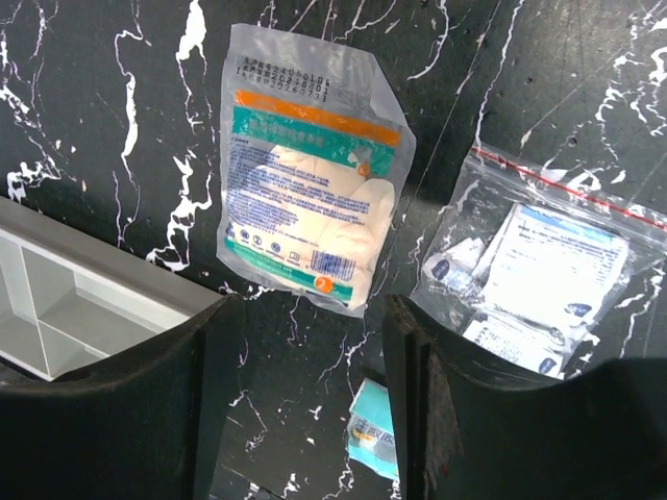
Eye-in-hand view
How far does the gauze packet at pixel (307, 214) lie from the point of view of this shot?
20.6 cm

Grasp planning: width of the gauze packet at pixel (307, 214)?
9.5 cm

